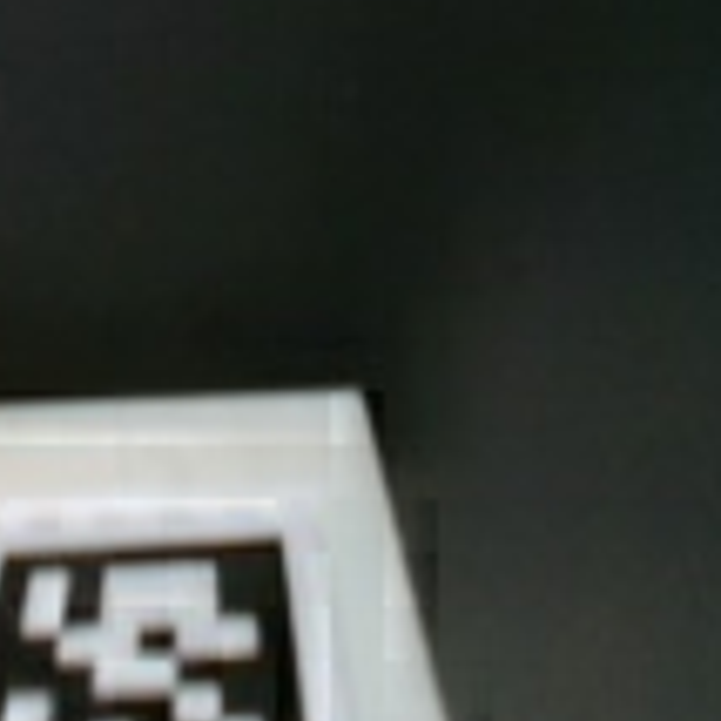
**Question:** In this picture, how far from the camera is point 394,178 in centimetres? Just the number.
**Answer:** 10.0

**Question:** Is the camera more than 5cm away from point 683,616?
**Answer:** yes

**Question:** What's the range from the camera to point 333,165 in centimetres? Just the number.
**Answer:** 9.9

**Question:** What depth would a depth sensor at the camera report for point 569,124 in centimetres? Just the number.
**Answer:** 10.2

**Question:** Point 333,165 from point 373,77, distance in centimetres? Just the number.
**Answer:** 0.6

**Question:** Q: distance between point 569,124 and point 394,178 in centimetres? Just the number.
**Answer:** 1.7

